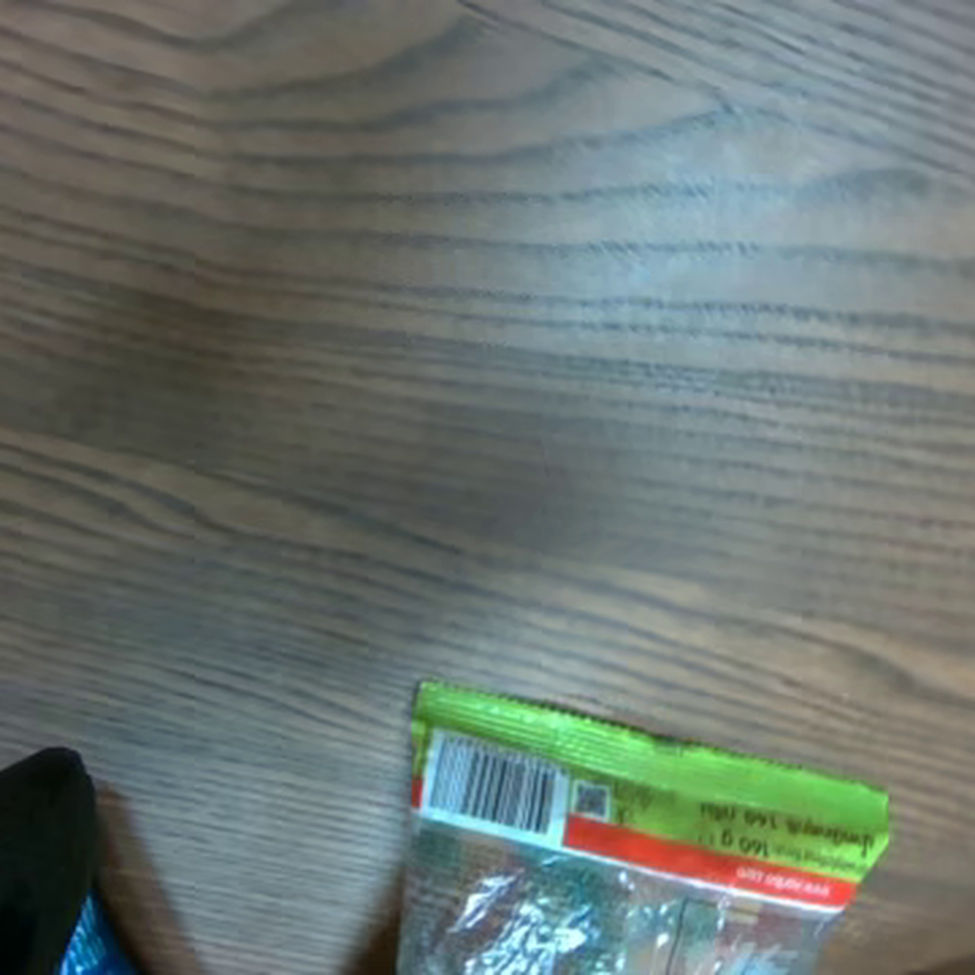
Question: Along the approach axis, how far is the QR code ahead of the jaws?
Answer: 4.2 inches

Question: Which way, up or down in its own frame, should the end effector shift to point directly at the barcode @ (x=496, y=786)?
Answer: down

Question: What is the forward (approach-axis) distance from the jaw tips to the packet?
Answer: 3.7 inches

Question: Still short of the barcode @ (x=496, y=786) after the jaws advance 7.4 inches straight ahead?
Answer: no

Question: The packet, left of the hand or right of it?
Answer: right

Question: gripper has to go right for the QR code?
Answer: yes

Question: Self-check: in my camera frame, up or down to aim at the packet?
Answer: down

